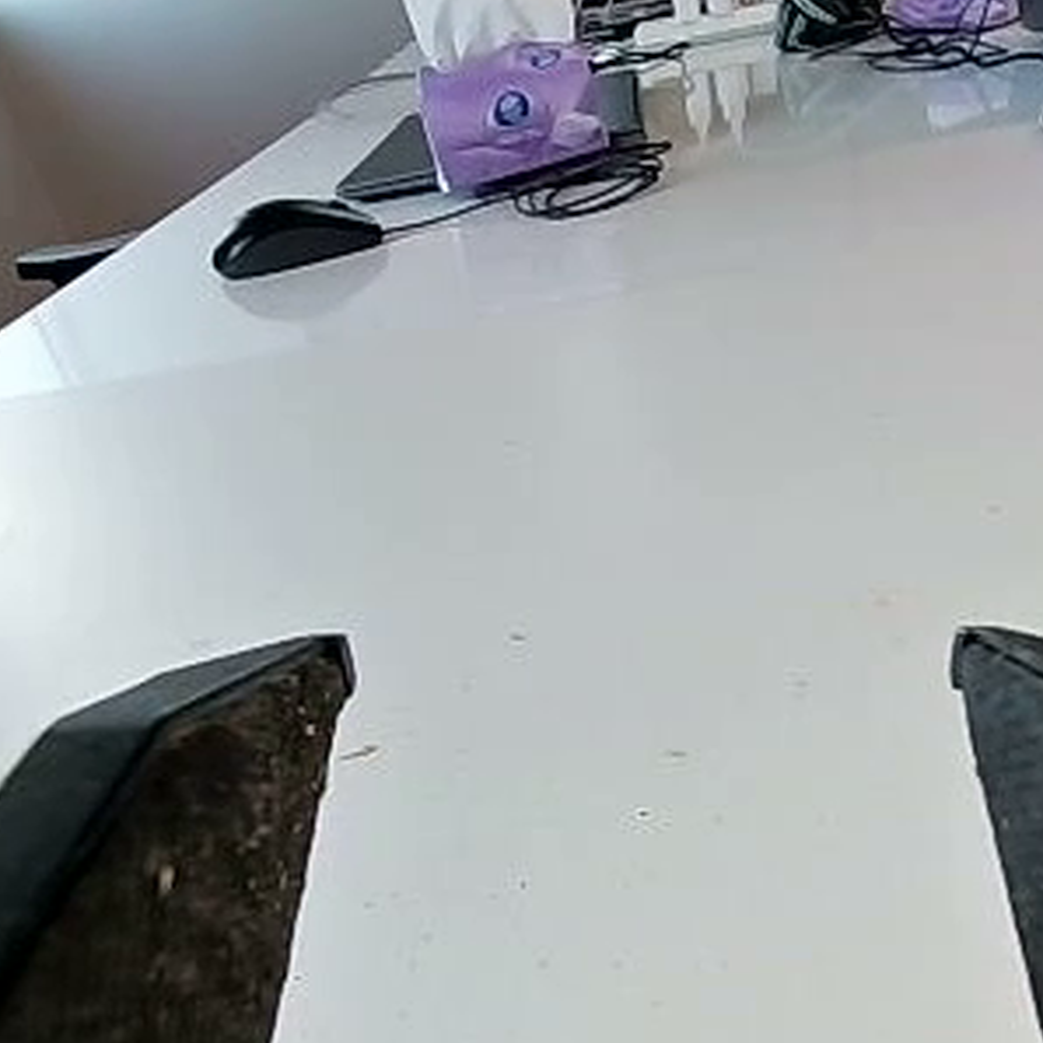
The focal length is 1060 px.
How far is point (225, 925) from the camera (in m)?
0.075
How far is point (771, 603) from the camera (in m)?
0.291
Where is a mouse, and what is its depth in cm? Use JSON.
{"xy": [299, 236], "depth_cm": 71.2}
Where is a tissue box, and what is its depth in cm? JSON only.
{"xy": [509, 103], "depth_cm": 71.6}
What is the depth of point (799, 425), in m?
0.387
